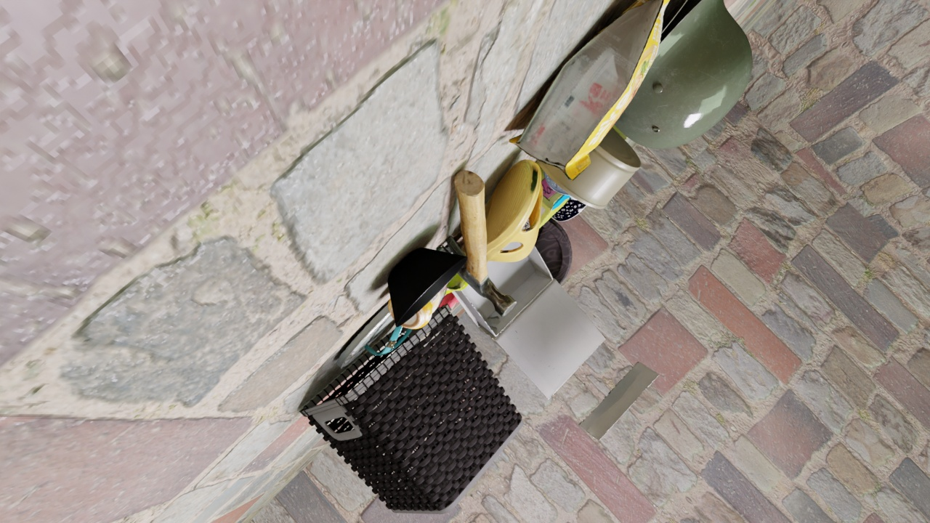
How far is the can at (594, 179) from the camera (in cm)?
89.5
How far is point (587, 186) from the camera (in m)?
1.083
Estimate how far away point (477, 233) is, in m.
0.810
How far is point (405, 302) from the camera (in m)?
0.999
